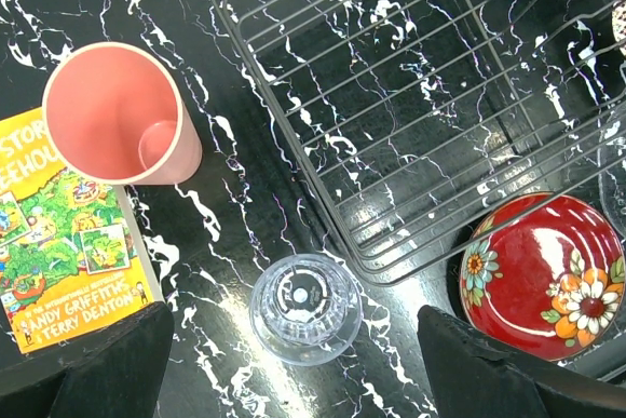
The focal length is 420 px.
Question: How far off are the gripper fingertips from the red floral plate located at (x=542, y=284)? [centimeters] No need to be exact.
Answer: Something like 34 centimeters.

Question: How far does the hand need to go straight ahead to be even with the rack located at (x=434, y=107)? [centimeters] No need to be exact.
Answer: Close to 28 centimeters.

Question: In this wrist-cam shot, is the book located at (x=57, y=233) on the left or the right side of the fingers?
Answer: The answer is left.

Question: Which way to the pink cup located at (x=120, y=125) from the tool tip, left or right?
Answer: I'd say left.

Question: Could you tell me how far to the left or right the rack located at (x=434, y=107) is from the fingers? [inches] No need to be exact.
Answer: Best guess: 5 inches to the right.

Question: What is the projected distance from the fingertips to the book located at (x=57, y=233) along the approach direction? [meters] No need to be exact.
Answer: About 0.17 meters, forward only.

